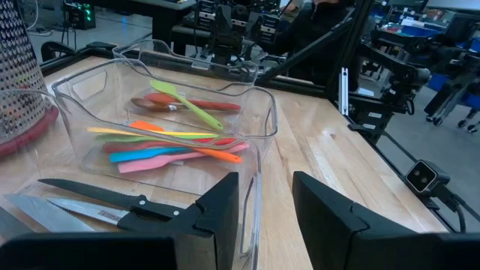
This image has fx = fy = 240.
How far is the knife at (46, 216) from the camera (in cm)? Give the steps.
True size ~ 2.0 cm
Edge pixels: (42, 225), (53, 206)
Size in the image = sqrt((53 - 42)**2 + (225 - 206)**2) = 22 px
Depth = focal length * true size / size in the image = 240 * 2.0 / 22 = 21.8 cm
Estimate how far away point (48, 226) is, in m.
0.217
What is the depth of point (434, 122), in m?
3.672
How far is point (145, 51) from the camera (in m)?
0.737
